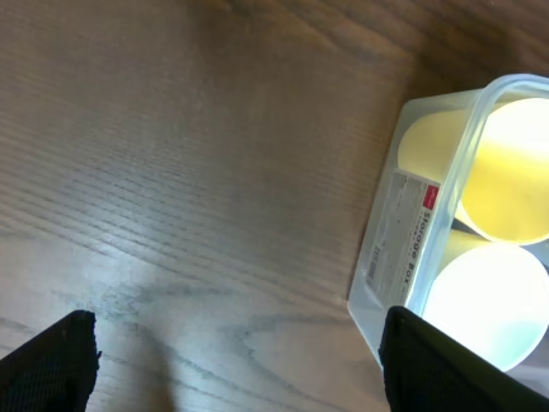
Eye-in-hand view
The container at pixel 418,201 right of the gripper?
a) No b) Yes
b
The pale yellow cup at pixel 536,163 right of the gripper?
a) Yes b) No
a
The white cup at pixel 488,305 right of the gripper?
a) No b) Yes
b
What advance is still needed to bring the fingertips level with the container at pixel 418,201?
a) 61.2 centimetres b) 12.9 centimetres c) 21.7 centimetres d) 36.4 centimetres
b
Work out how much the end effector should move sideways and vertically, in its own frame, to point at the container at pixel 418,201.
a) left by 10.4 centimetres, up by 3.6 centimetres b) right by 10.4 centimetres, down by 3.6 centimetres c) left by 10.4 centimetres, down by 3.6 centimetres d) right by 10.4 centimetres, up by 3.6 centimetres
b
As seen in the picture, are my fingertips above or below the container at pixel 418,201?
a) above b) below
b
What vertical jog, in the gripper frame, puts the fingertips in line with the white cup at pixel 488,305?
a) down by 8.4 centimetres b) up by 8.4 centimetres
a
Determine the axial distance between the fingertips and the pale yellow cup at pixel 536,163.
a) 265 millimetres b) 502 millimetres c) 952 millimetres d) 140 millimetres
d
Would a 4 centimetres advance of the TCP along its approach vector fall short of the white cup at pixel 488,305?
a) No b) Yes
b
